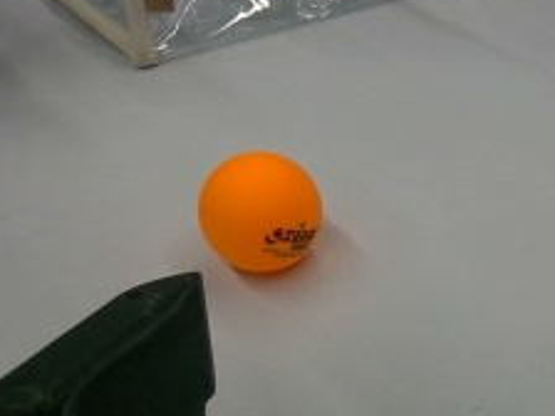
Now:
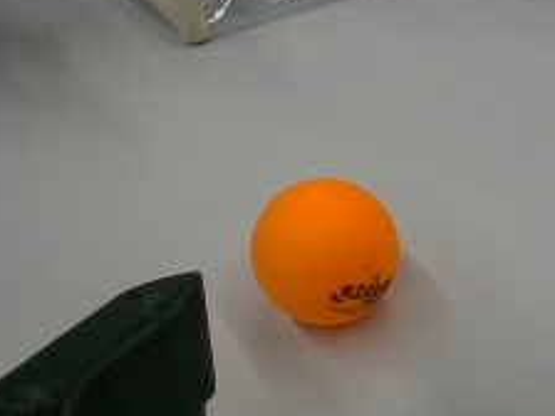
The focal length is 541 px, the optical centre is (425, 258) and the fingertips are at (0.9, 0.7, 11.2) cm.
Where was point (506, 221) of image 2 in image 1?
[416, 196]
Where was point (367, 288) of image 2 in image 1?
[295, 233]
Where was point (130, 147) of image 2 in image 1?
[86, 149]
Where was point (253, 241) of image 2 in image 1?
[200, 204]
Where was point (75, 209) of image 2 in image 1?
[39, 199]
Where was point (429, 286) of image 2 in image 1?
[350, 244]
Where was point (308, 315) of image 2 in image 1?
[245, 261]
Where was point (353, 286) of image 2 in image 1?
[283, 229]
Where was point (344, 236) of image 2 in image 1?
[274, 193]
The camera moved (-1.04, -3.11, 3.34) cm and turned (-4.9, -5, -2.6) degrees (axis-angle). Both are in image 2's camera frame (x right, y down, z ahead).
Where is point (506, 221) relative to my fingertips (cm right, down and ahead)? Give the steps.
In image 1: (416, 196)
Lens distortion: small
With the camera's turn undone = (416, 196) rotated by (4.9, 5, 2.6) degrees = (467, 149)
Parallax in y = 149 - 221 = -72 px
Pixels from centre = 149 - 258 = -109 px
Depth = (focal length * move down - pixels from centre * move ahead) / parallax = (541 * (-3.11) - (-109) * 3.34) / (-72) = (-1682.51 - (-364.06)) / (-72) = -1318.45 / (-72) = 18.3 cm
Right of the camera = (x - centre x) * depth / focal length = (506 - 425) * 18.3 / 541 = 2.7 cm
Down from the camera = (y - centre y) * depth / focal length = (221 - 258) * 18.3 / 541 = -1.3 cm
Offset = (right, down, depth) - fingertips = (2.7, -1.3, 18.3) - (0.9, 0.7, 11.2) = (1.8, -2.0, 7.1) cm
Between the fingers? no
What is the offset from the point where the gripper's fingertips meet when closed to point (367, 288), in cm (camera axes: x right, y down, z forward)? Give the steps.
In image 1: (295, 233)
Lens distortion: small
With the camera's turn undone = (295, 233) rotated by (4.9, 5, 2.6) degrees = (346, 182)
Parallax in y = 182 - 288 = -106 px
Pixels from centre = 182 - 258 = -76 px
Depth = (focal length * move down - pixels from centre * move ahead) / parallax = (541 * (-3.11) - (-76) * 3.34) / (-106) = (-1682.51 - (-253.84)) / (-106) = -1428.67 / (-106) = 13.5 cm
Right of the camera = (x - centre x) * depth / focal length = (367 - 425) * 13.5 / 541 = -1.4 cm
Down from the camera = (y - centre y) * depth / focal length = (288 - 258) * 13.5 / 541 = 0.7 cm
Offset = (right, down, depth) - fingertips = (-1.4, 0.7, 13.5) - (0.9, 0.7, 11.2) = (-2.3, 0.0, 2.3) cm
Between the fingers? no
